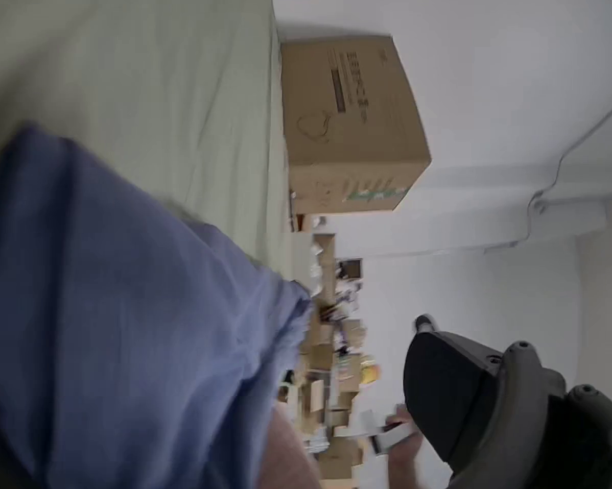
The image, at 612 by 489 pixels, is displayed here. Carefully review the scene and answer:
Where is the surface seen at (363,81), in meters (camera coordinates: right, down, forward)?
(0.239, -0.588, 0.955)

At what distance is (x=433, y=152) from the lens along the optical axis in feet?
6.666

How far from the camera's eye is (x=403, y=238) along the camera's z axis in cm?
332.8

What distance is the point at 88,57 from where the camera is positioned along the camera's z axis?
2.25 inches

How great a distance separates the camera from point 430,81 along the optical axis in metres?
1.269

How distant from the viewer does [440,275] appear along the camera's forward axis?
3.448 metres

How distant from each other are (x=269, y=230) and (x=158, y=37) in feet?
1.125

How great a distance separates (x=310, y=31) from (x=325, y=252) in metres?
1.393

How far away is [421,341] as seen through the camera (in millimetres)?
452

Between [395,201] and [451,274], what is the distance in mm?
2703

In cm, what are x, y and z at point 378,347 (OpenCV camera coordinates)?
(86.4, 120.2, 324.5)

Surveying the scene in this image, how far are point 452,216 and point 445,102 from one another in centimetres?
225.5

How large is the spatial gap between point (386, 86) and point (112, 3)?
108.4 cm

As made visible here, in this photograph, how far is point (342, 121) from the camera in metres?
0.921

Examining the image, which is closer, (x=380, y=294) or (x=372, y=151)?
(x=372, y=151)

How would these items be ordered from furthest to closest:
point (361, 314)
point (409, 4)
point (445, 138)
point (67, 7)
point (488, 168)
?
point (361, 314)
point (488, 168)
point (445, 138)
point (409, 4)
point (67, 7)

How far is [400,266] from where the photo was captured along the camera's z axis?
11.276 ft

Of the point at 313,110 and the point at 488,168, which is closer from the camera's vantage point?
the point at 313,110

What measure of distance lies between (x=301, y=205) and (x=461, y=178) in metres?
1.965

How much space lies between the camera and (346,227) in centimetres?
328.2

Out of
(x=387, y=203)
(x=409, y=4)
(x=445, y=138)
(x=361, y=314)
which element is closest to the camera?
(x=409, y=4)

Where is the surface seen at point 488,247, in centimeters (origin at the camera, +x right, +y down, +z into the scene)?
(246.4, 12.6, 350.5)

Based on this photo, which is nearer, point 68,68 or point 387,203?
point 68,68
